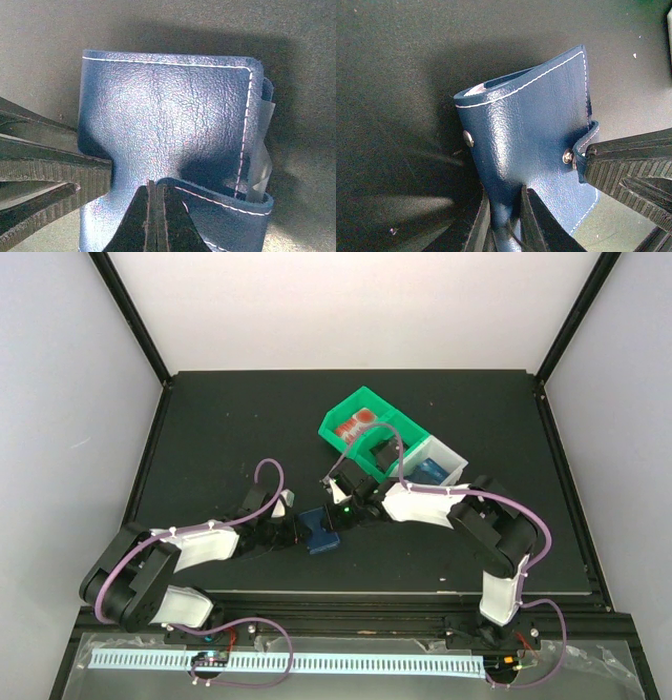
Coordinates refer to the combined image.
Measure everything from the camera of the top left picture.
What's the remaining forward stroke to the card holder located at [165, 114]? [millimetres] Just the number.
18
